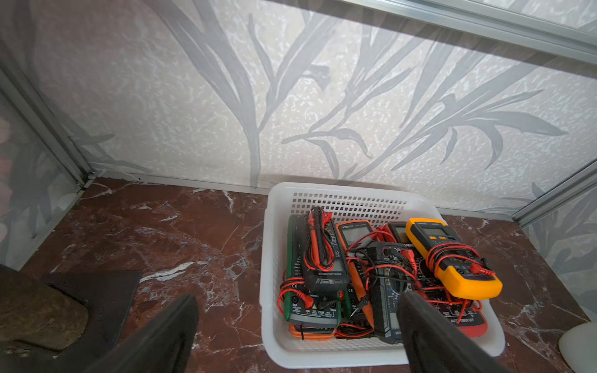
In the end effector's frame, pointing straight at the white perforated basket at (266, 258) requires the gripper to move down.
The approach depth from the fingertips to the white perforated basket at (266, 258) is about 0.168 meters.
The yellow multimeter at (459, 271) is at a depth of 0.288 meters.
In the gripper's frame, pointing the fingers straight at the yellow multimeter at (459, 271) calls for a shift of 0.224 meters to the right and 0.141 meters down.
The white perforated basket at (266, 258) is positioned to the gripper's left.
